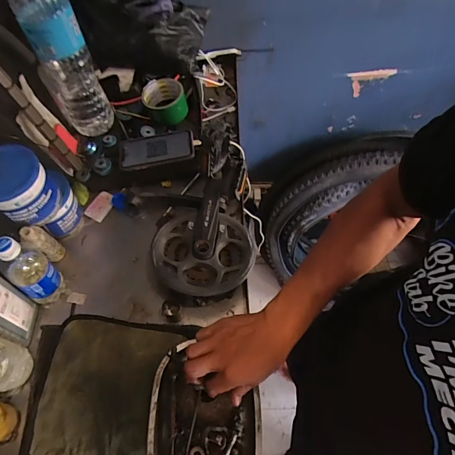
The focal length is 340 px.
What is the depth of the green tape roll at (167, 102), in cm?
71.1
